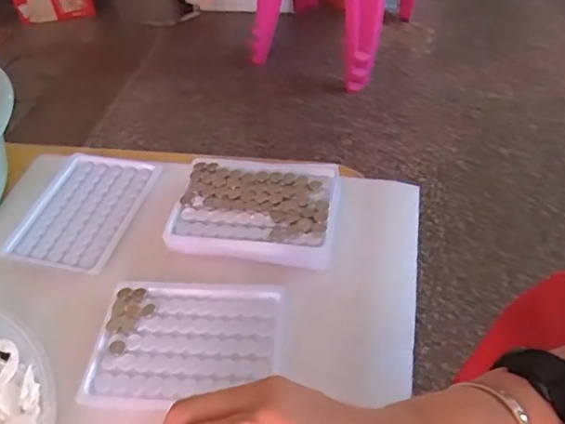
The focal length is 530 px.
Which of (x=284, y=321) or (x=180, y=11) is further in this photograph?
(x=180, y=11)

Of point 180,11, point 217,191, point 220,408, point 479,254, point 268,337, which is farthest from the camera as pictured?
point 180,11

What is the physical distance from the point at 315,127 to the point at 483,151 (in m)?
0.50

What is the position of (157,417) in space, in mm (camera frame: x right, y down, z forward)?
(-79, 129, 332)

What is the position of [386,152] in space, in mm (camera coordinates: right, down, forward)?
(309, -180, 1612)

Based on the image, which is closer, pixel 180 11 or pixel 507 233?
pixel 507 233

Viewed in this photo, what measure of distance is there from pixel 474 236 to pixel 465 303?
206mm

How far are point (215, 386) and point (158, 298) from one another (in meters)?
0.09

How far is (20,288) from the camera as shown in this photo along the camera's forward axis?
39.8 centimetres

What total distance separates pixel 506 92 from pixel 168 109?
1.12 m

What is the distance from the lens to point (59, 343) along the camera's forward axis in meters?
0.37

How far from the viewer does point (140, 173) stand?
490mm

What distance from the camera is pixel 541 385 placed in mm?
284

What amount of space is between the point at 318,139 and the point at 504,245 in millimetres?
617

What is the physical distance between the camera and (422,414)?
0.868 feet

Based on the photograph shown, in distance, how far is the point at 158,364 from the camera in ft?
1.17

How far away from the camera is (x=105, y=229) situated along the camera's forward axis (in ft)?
1.46

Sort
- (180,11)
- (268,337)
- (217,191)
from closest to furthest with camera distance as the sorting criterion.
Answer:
1. (268,337)
2. (217,191)
3. (180,11)

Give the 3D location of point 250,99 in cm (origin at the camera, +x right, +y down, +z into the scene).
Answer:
(-10.8, -37.7, 177.4)

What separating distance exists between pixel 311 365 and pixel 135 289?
14.3 centimetres

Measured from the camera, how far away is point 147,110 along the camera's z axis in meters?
1.80

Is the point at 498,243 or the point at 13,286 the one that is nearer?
the point at 13,286

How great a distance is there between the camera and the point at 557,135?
1.60 meters
